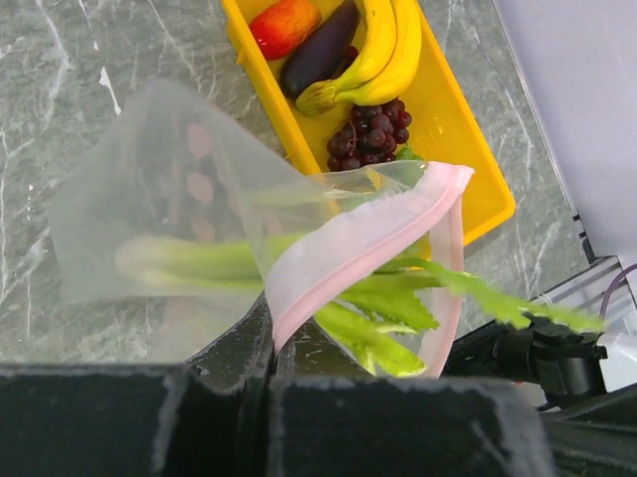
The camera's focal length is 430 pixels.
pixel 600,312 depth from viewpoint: 677 mm
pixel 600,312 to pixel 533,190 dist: 219 mm
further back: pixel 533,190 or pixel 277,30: pixel 533,190
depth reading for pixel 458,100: 550 mm
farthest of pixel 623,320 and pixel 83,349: pixel 623,320
